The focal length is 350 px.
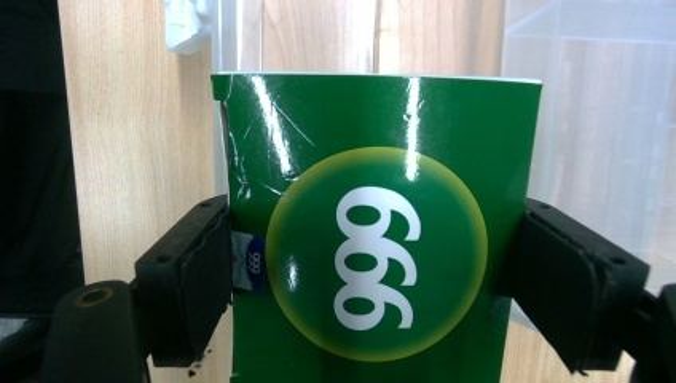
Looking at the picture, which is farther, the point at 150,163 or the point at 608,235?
the point at 608,235

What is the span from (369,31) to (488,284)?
200 mm

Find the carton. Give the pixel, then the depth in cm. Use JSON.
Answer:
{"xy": [375, 120], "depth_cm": 7.7}

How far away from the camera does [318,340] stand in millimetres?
88

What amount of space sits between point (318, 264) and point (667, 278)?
0.338m

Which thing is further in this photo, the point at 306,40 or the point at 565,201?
the point at 565,201

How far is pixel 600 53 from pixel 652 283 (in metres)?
0.187

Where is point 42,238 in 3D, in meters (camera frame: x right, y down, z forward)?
(-0.274, 0.044, 0.320)

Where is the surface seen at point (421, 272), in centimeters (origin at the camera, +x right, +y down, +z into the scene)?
(2.0, 1.9, 8.3)

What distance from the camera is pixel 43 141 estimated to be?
272 mm

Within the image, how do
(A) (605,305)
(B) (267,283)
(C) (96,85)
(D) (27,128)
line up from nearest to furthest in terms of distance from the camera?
(A) (605,305), (B) (267,283), (C) (96,85), (D) (27,128)

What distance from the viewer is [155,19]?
223 mm

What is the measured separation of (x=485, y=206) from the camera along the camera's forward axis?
8.2 cm

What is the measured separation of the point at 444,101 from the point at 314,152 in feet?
0.101

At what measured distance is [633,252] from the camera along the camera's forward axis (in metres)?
0.273

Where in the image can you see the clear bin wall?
[589, 96]

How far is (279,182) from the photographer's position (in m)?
0.081

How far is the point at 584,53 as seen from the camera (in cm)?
25.1

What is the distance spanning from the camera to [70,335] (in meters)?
0.053
